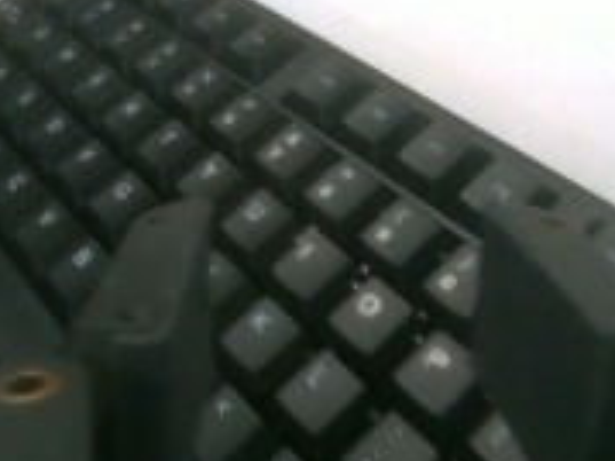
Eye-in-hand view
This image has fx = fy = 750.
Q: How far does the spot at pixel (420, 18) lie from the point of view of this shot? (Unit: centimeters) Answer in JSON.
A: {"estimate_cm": 23.9}
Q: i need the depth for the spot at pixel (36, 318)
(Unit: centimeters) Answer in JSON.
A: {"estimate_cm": 17.7}
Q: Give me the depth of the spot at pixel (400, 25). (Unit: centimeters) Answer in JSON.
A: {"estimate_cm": 23.9}
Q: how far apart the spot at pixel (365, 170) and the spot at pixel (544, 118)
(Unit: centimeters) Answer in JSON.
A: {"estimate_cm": 6.0}
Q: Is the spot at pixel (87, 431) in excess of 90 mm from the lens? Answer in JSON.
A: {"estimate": false}
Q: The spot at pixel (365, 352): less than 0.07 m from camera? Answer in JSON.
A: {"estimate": false}
